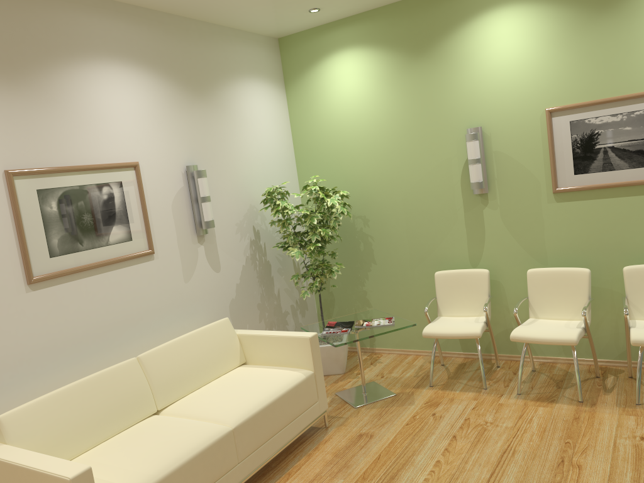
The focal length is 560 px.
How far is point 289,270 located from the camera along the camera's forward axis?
5.72 m

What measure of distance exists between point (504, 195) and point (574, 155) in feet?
2.13

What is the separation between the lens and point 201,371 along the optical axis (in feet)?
13.2

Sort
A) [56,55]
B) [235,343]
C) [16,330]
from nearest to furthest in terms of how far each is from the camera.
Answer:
[16,330], [56,55], [235,343]

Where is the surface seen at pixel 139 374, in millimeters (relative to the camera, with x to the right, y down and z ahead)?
(-1187, 864, 3624)

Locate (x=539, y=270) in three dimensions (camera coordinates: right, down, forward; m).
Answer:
(1.81, 0.24, 4.64)

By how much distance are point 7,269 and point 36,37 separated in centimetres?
148

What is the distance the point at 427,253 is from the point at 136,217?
2.69 metres

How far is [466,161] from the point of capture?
498 cm

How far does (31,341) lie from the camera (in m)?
3.40

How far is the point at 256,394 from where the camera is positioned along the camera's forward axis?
3.71 m

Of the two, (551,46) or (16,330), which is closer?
(16,330)

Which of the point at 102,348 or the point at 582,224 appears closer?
the point at 102,348

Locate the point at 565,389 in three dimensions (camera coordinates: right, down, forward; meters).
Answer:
(1.89, 1.15, 4.32)

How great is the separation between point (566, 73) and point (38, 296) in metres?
4.19

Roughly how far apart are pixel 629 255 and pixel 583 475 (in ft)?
6.56

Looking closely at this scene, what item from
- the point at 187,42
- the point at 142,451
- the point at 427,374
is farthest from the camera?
the point at 427,374

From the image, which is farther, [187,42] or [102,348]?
[187,42]

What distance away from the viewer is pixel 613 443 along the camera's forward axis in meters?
3.48

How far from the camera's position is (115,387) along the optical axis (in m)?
3.45

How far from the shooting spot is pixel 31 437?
117 inches

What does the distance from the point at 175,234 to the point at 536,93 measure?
3158 millimetres

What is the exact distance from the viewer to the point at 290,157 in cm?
584
